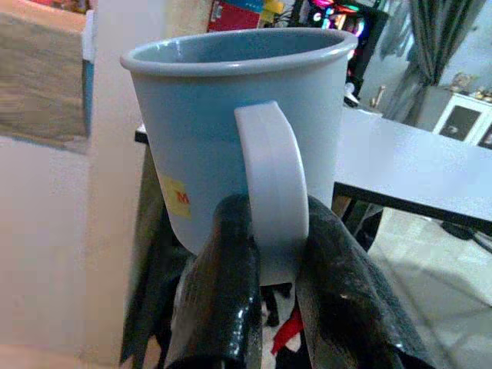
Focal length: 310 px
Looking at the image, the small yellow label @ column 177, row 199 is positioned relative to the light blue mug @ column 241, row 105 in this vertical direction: down.
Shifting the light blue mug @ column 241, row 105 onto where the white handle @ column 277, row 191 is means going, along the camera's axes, 0.8 cm right, 2.3 cm down and 1.7 cm back.
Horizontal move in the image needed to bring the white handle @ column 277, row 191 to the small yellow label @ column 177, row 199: left.
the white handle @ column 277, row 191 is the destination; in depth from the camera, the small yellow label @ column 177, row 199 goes closer
